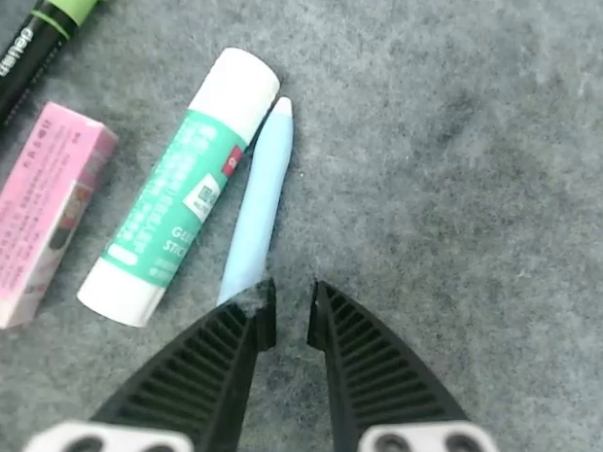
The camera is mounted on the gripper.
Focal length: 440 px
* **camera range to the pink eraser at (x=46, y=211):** 11.7cm
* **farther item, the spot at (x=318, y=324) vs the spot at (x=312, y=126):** the spot at (x=312, y=126)
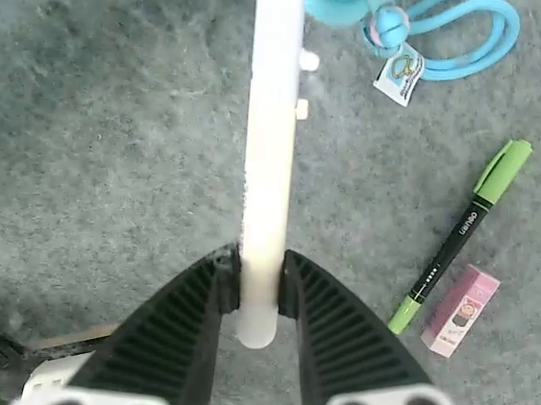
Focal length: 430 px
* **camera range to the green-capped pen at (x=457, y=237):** 26.0cm
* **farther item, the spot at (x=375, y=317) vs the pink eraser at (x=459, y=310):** the pink eraser at (x=459, y=310)
